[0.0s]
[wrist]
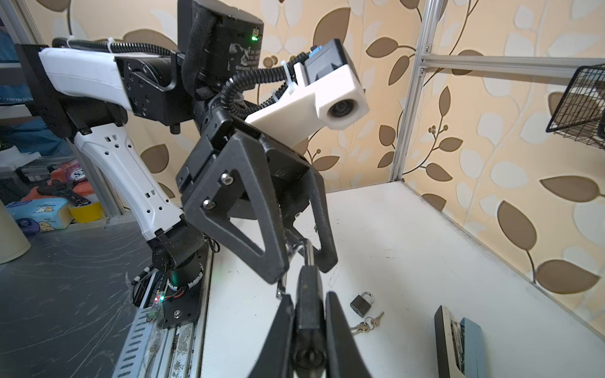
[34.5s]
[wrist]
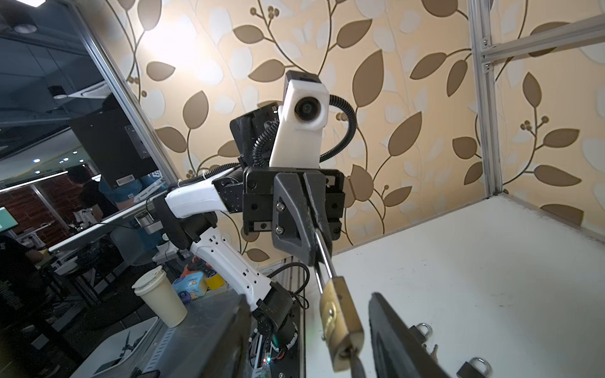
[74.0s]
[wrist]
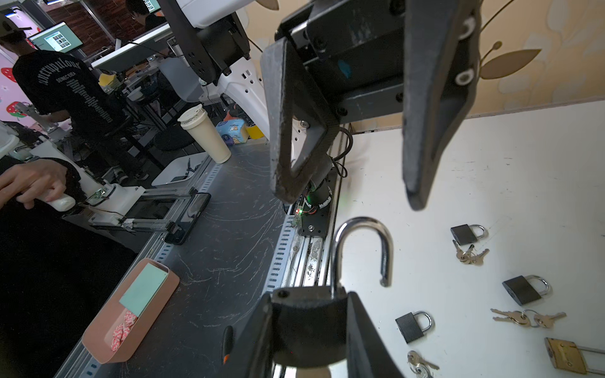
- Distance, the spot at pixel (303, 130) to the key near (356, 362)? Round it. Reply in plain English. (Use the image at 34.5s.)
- The estimated distance from the key near (356, 362) to the spot at pixel (303, 130) is 15 centimeters.
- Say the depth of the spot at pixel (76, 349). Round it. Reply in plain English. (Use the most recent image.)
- In camera coordinates, the spot at pixel (76, 349) has a depth of 52 centimeters.
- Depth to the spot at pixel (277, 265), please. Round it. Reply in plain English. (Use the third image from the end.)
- The photo places the spot at pixel (277, 265) at a depth of 12 centimeters.
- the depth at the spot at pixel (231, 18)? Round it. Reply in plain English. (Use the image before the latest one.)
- The spot at pixel (231, 18) sits 59 centimeters from the camera.
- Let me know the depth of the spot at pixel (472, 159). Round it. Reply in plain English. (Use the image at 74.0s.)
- The photo places the spot at pixel (472, 159) at a depth of 47 centimeters.
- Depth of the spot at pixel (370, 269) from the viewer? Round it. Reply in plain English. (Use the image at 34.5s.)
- The camera depth at the spot at pixel (370, 269) is 64 centimeters.
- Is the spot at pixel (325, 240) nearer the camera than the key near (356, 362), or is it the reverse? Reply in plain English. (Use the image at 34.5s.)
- The nearer to the camera, of the spot at pixel (325, 240) and the key near (356, 362), is the key near (356, 362).
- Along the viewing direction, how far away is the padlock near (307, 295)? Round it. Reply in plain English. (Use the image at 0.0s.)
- The distance from the camera to the padlock near (307, 295) is 9 centimeters.
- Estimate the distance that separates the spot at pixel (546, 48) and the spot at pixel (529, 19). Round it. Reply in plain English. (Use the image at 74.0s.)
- The segment joining the spot at pixel (546, 48) and the spot at pixel (529, 19) has a length of 9 centimeters.
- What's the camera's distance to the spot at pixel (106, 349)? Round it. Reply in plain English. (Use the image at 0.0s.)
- The spot at pixel (106, 349) is at a depth of 39 centimeters.
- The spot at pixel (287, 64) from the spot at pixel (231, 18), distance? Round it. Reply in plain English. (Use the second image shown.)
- The distance from the spot at pixel (287, 64) to the spot at pixel (231, 18) is 19 centimeters.
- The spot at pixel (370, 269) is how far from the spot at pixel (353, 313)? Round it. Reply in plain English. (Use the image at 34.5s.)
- A straight line from the spot at pixel (353, 313) to the spot at pixel (370, 269) would be 61 centimeters long.
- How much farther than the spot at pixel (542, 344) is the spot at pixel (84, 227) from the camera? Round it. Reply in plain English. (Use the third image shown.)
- The additional distance from the camera to the spot at pixel (84, 227), beyond the spot at pixel (542, 344), is 51 centimeters.
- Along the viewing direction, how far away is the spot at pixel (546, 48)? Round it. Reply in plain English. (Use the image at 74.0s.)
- The range from the camera to the spot at pixel (546, 48) is 46 centimeters.
